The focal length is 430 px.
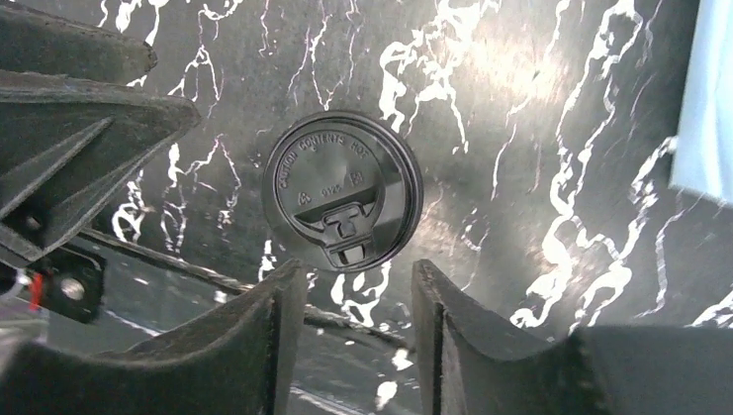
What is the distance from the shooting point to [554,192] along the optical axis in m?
0.299

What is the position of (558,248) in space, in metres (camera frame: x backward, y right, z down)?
(-0.305, 0.139, 0.029)

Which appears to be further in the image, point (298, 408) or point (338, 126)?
point (298, 408)

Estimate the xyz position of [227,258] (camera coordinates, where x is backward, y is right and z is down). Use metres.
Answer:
(-0.367, -0.118, 0.043)

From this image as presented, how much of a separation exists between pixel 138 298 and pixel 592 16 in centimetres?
43.0

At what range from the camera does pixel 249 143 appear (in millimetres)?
341

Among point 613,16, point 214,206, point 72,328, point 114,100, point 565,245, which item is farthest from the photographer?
point 72,328

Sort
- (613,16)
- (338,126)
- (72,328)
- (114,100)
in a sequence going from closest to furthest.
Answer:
(114,100) → (338,126) → (613,16) → (72,328)

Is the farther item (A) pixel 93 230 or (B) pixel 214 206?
(A) pixel 93 230

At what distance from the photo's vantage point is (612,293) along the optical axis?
0.995ft

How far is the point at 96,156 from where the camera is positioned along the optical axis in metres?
0.166

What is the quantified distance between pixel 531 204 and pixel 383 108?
12.7 cm

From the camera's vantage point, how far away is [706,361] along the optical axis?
0.032m

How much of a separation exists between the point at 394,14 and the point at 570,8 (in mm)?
115

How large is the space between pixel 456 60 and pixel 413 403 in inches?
10.85

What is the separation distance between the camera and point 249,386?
0.080 meters

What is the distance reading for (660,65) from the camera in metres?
0.270

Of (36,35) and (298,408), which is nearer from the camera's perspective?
(36,35)

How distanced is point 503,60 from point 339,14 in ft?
0.392

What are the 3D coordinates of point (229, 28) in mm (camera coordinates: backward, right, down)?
(-326, -102, -134)

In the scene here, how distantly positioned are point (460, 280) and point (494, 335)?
25.1 centimetres

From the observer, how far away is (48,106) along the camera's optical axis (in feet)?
0.477

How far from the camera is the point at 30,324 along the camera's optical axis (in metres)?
0.428
